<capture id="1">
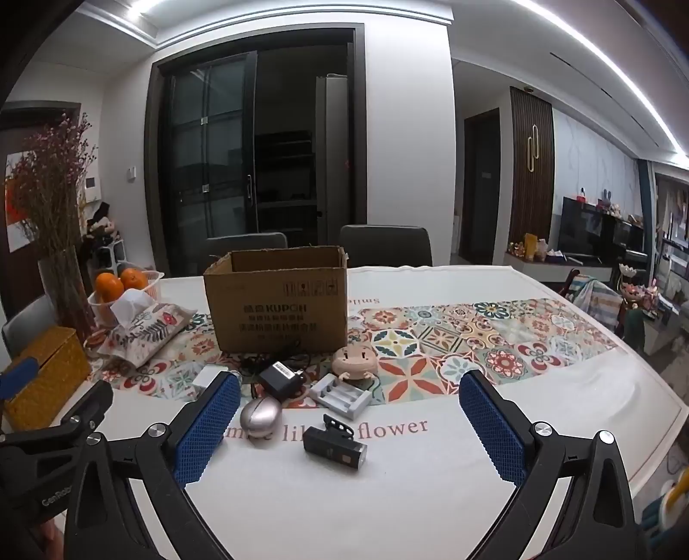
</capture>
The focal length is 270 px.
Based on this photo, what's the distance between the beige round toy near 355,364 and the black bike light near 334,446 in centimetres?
Roughly 13.3 centimeters.
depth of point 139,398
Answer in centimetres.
Roughly 30.6 centimeters.
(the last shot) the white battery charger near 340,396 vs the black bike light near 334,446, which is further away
The white battery charger.
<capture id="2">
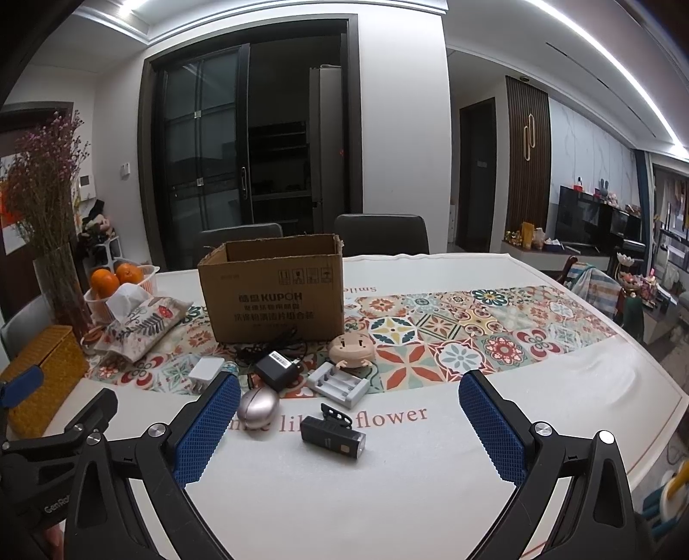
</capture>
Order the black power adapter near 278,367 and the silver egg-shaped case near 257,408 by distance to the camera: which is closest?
The silver egg-shaped case.
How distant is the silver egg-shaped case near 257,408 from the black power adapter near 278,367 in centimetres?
Roughly 7.5 centimeters.
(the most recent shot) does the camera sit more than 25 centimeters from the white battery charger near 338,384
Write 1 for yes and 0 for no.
1
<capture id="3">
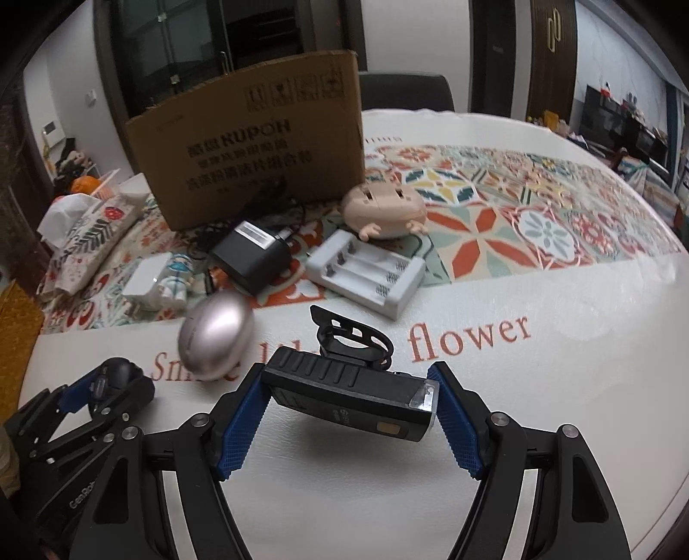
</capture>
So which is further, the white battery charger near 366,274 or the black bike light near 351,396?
The white battery charger.
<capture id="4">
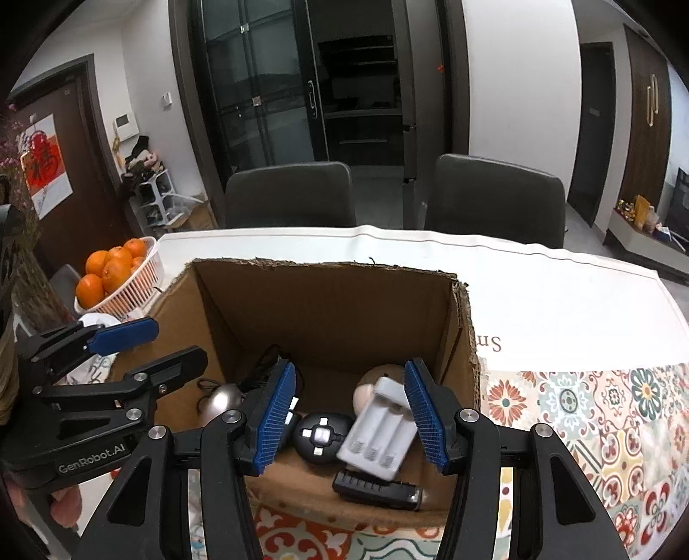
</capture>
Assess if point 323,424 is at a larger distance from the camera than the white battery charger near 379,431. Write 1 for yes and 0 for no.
1
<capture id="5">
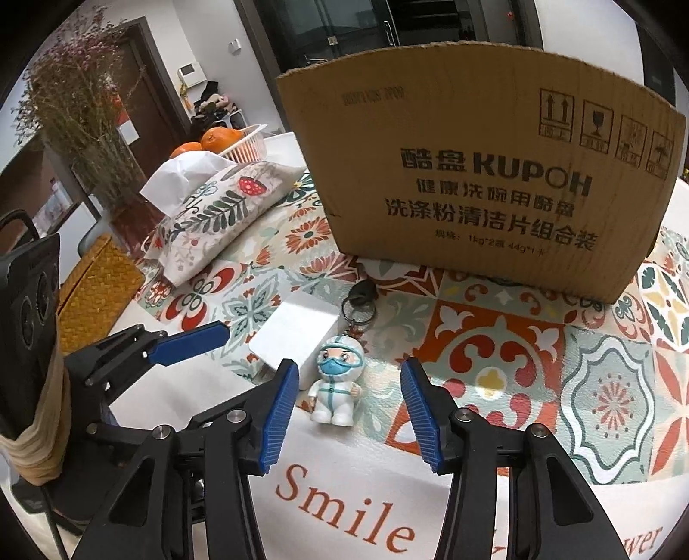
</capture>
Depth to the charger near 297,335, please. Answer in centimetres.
Roughly 15.5 centimeters.
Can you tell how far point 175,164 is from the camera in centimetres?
Roughly 23.9 centimeters.
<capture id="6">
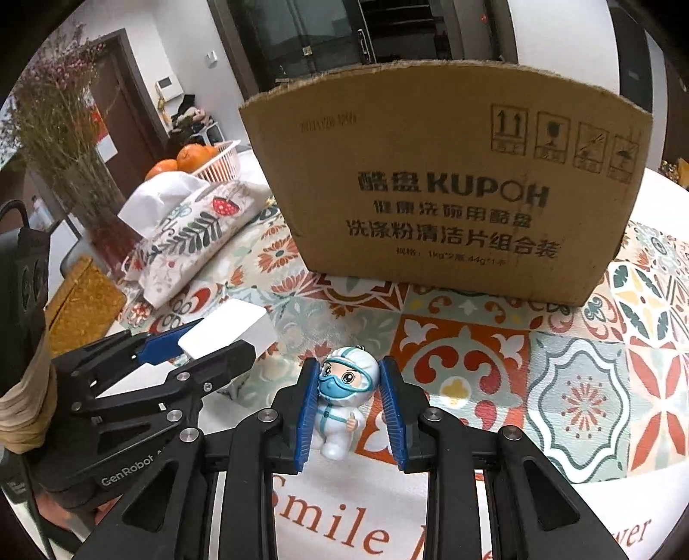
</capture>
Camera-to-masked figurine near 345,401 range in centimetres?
Roughly 11.1 centimeters.
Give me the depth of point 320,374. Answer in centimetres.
Roughly 11.9 centimeters.
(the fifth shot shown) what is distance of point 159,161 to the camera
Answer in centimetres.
Roughly 135.6 centimeters.
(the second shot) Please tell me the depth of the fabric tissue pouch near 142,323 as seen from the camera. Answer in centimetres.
Roughly 39.3 centimeters.
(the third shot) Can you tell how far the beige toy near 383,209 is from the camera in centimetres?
Roughly 18.3 centimeters.
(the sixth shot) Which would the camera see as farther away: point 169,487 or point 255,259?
Point 255,259.
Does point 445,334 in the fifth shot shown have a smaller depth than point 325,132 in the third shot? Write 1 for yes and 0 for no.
1
